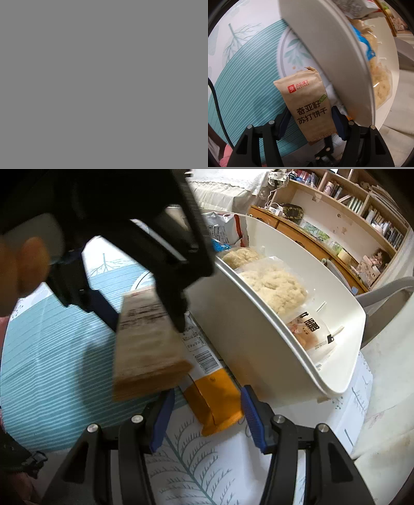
Prompt: Which object lies further away from the lens, the spot at [120, 258] or the basket located at [248, 324]?
Response: I think the spot at [120, 258].

Prompt: Depth of the spot at [229, 420] from the viewer, in centimeters?
Response: Around 12.0cm.

Prompt: What depth does the camera see the spot at [96, 380] at, in centimeters?
Response: 12.6cm.

Prompt: Is it the case that the spot at [290, 261] is closer to the camera than the spot at [268, 372]? True or false?
Response: false

